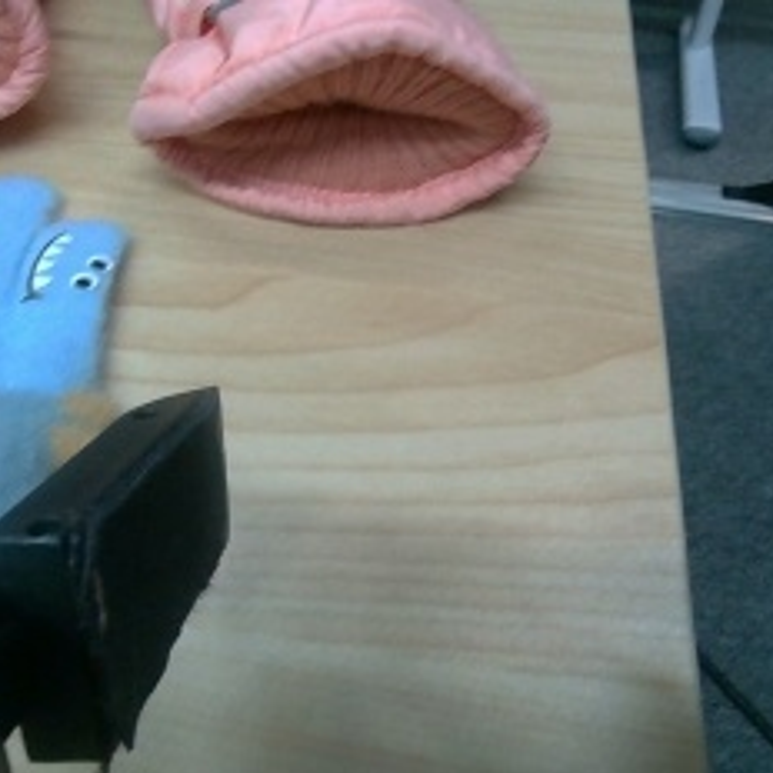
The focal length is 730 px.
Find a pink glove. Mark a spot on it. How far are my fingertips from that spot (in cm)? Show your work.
Where the fingertips would meet: pixel (492, 441), depth ≈ 11.2 cm
Pink glove: pixel (341, 111), depth ≈ 18.1 cm
Ahead = object depth - fingertip depth = 18.1 - 11.2 = 6.9 cm
Right of the fingertips ≈ -3.2 cm
Down from the fingertips ≈ -7.8 cm
Straight-line distance = √(ahead² + right² + down²) = √(6.9² + (-3.2)² + (-7.8)²) = 10.9 cm
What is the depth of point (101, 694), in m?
0.065
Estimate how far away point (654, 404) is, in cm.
15.1
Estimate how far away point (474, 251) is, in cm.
18.2
